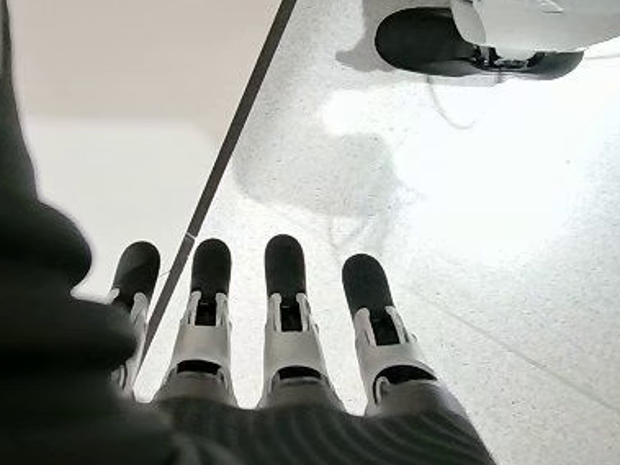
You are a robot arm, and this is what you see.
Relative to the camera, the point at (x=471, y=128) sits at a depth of 546 millimeters.
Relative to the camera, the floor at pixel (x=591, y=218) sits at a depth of 540 millimeters.
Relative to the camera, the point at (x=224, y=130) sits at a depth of 546 millimeters.
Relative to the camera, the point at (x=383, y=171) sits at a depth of 582 millimeters.
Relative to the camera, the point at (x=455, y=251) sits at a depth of 581 millimeters.
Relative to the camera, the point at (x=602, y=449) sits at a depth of 594 millimeters.
